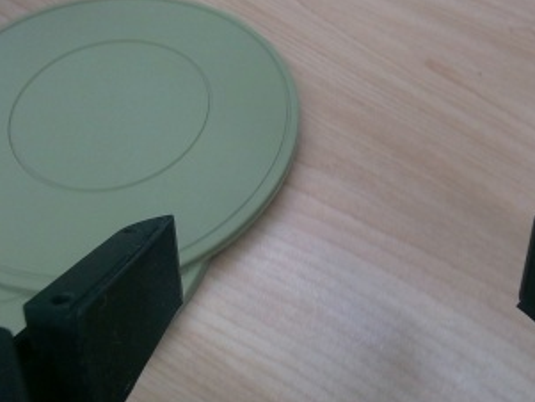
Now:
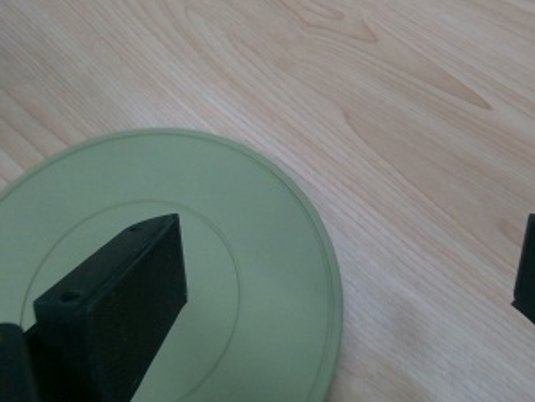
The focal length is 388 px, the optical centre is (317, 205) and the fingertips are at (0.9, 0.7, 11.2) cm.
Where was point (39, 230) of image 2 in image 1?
[24, 63]
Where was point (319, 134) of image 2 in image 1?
[272, 6]
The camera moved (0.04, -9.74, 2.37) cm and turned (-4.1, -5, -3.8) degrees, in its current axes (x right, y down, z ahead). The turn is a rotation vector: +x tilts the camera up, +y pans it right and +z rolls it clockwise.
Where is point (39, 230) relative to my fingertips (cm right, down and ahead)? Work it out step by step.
Match in image 1: (24, 63)
Lens distortion: small
Without the rotation = (24, 63) rotated by (4.1, 5, 3.8) degrees = (77, 22)
Disparity in y = 22 - 230 = -208 px
Pixels from centre = 22 - 205 = -183 px
Depth = (focal length * move down - pixels from centre * move ahead) / disparity = (388 * (-9.74) - (-183) * 2.37) / (-208) = (-3779.12 - (-433.71)) / (-208) = -3345.41 / (-208) = 16.1 cm
Right of the camera: about -11.7 cm
Down from the camera: about 1.0 cm
From the fingertips = (right, down, depth) - fingertips = (-11.7, 1.0, 16.1) - (0.9, 0.7, 11.2) = (-12.6, 0.3, 4.9) cm
Would the fingertips close on that exact spot? no
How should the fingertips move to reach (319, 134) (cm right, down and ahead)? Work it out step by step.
Match in image 1: (272, 6)
Lens distortion: small
Without the rotation = (272, 6) rotated by (4.1, 5, 3.8) degrees = (320, -31)
Disparity in y = -31 - 134 = -165 px
Pixels from centre = -31 - 205 = -236 px
Depth = (focal length * move down - pixels from centre * move ahead) / disparity = (388 * (-9.74) - (-236) * 2.37) / (-165) = (-3779.12 - (-559.32)) / (-165) = -3219.8 / (-165) = 19.5 cm
Right of the camera = (x - centre x) * depth / focal length = (319 - 317) * 19.5 / 388 = 0.1 cm
Down from the camera = (y - centre y) * depth / focal length = (134 - 205) * 19.5 / 388 = -3.6 cm
From the fingertips = (right, down, depth) - fingertips = (0.1, -3.6, 19.5) - (0.9, 0.7, 11.2) = (-0.8, -4.3, 8.3) cm
Would the fingertips close on that exact spot? no
